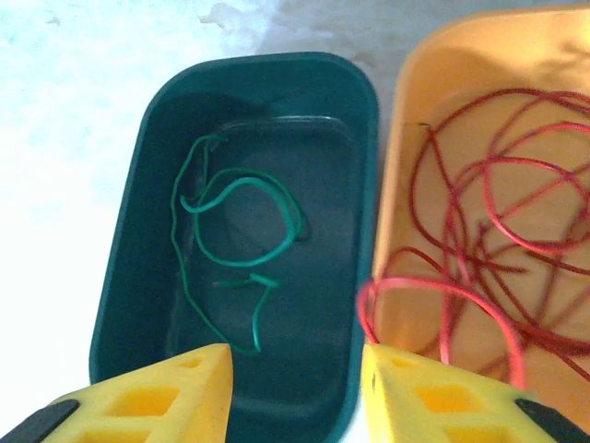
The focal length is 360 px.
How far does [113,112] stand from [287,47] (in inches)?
7.13

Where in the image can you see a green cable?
[238, 264]

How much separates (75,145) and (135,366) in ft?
0.782

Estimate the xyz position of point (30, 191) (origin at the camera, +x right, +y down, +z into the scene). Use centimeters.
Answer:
(-26.4, -3.4, 35.9)

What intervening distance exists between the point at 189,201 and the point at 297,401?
0.561 feet

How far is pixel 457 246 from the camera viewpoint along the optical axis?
0.236 m

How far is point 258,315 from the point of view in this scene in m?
0.262

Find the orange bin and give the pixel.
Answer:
(406, 120)

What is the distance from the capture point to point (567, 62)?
0.219m

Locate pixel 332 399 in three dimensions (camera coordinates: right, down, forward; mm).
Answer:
(24, 111, 232)

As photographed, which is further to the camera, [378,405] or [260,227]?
[260,227]

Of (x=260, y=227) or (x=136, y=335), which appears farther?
(x=260, y=227)

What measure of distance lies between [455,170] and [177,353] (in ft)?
0.791

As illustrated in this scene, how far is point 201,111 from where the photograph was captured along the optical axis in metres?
0.280

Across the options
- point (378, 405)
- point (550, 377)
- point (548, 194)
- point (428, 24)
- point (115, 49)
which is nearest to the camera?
point (378, 405)

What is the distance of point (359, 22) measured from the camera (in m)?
0.304

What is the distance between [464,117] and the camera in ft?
0.836

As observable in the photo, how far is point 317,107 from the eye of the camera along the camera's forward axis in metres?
0.270

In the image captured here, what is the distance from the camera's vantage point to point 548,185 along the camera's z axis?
0.232 m

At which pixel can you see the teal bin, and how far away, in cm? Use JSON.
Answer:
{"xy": [120, 305], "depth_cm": 23.1}
